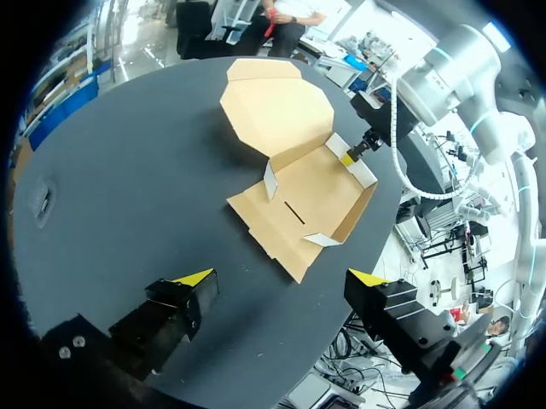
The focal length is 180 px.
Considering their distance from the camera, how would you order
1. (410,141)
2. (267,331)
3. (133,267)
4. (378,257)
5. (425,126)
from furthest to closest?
(425,126)
(410,141)
(378,257)
(267,331)
(133,267)

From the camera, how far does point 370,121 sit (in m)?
0.252

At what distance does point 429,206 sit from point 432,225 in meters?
0.731

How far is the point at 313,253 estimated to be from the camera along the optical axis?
0.260 meters

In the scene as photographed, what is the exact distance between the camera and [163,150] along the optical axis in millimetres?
222

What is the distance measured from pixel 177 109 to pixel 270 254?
1.020 feet

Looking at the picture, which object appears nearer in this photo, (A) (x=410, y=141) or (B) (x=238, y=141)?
(B) (x=238, y=141)

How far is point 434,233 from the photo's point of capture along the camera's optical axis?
1.508 metres

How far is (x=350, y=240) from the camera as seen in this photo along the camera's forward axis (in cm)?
30.1

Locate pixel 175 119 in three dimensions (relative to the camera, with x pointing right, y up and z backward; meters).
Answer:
(-0.189, 0.163, -0.249)

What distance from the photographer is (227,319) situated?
17.9cm

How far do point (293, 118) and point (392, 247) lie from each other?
169.9 centimetres

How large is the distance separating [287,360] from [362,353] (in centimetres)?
108.7

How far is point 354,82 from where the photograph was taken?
2898 mm

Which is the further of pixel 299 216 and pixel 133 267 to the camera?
pixel 299 216

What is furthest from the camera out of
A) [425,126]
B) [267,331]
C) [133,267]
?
[425,126]

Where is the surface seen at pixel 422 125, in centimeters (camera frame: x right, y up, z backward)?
(284.7, 172.4, -247.4)

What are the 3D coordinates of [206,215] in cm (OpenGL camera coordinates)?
(-9.8, -0.5, -21.9)

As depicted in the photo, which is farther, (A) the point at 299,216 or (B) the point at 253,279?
(A) the point at 299,216

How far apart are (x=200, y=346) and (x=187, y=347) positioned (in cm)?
1.7

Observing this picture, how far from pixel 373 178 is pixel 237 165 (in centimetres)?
27.6

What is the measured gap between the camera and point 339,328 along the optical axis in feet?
0.750

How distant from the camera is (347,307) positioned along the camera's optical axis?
248 mm
